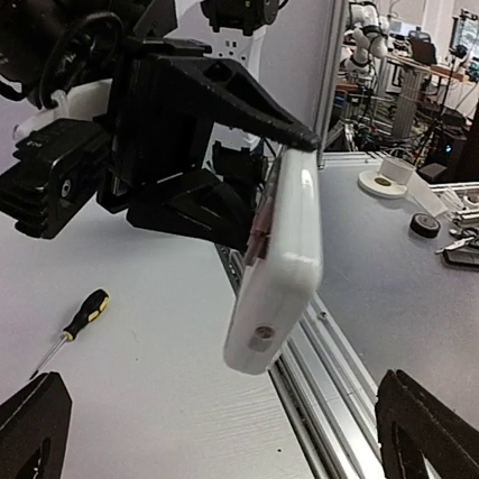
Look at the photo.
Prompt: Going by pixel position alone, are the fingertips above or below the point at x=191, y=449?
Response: The fingertips appear above the point at x=191, y=449 in the photo.

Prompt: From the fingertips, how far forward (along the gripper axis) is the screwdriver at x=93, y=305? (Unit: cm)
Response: Approx. 30.1 cm.

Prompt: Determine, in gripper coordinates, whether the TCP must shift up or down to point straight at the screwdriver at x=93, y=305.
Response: The gripper should go down.

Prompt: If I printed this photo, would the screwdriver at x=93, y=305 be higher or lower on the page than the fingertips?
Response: The screwdriver at x=93, y=305 is higher in the photo.

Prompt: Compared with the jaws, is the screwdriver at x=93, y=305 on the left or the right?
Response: Left, I think.

